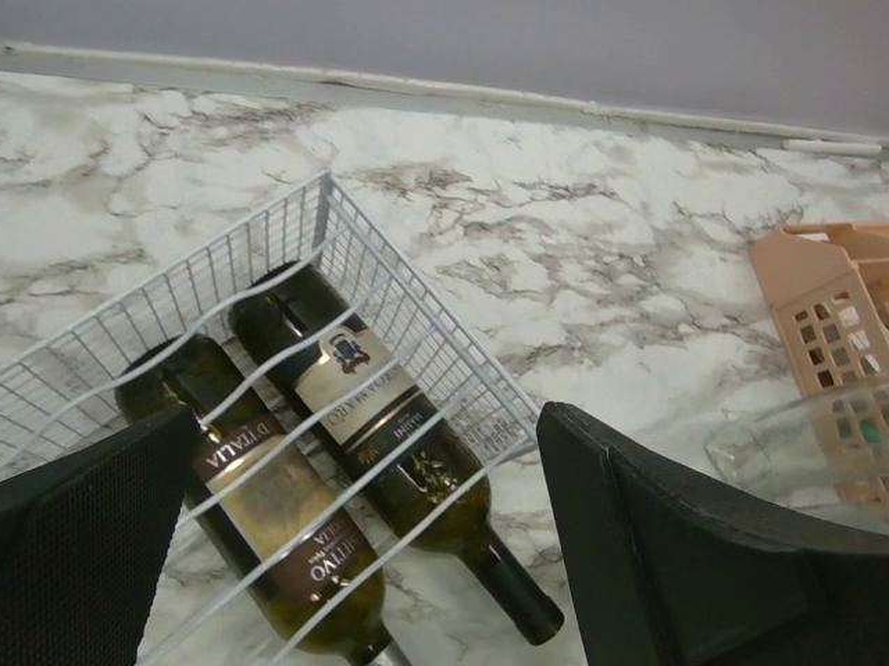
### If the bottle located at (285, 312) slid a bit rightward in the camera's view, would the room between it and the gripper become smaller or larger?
Smaller.

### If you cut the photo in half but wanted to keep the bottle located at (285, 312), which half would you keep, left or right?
Left.

